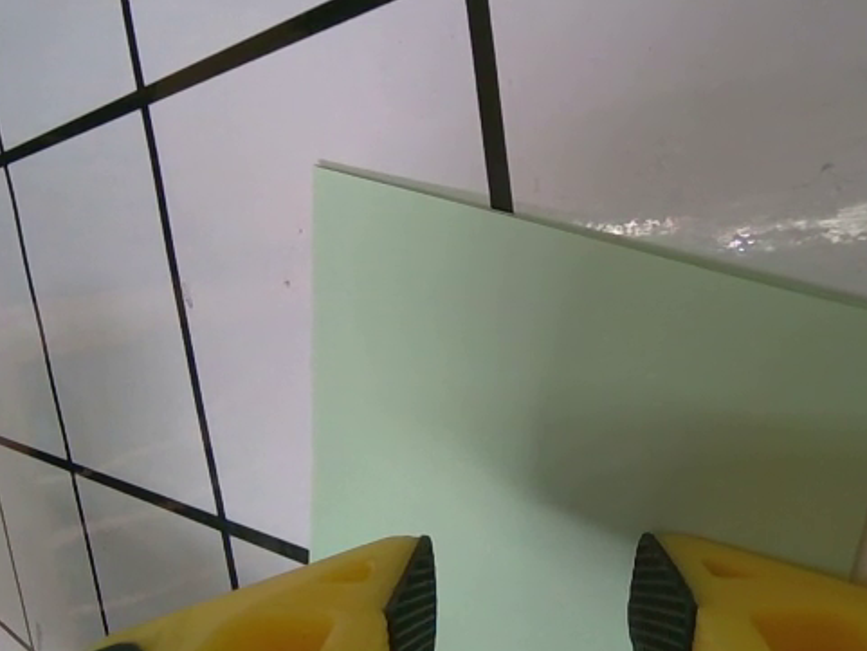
1. Please give the horizontal and the vertical move that line up the jaws with the paper near 581,408. Tell me briefly.
Roughly 1cm right and 2cm up.
2. Looking down the gripper's axis, how far ahead of the tips is the paper near 581,408? Tell me briefly.
Approx. 1cm.
